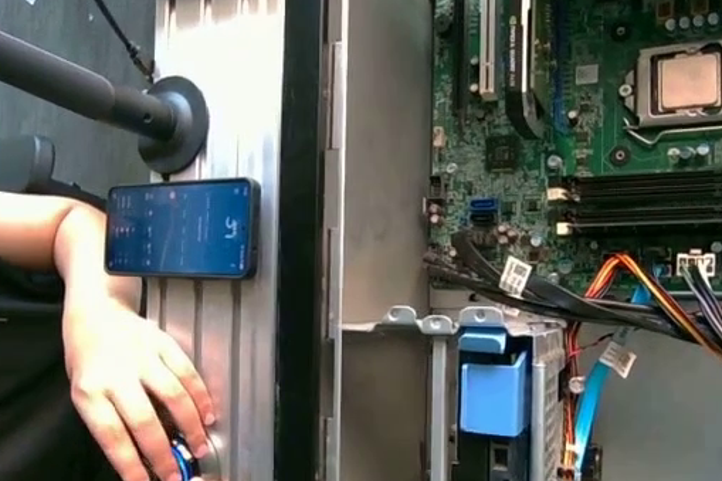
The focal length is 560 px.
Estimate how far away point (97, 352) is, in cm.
44.5
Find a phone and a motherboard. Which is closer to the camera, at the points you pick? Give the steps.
Phone: pixel (185, 230), depth ≈ 45.6 cm
Motherboard: pixel (657, 104), depth ≈ 32.0 cm
Compare the depths: 32.0 < 45.6
Closer: motherboard
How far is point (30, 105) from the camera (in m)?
1.786
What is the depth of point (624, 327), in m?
0.281
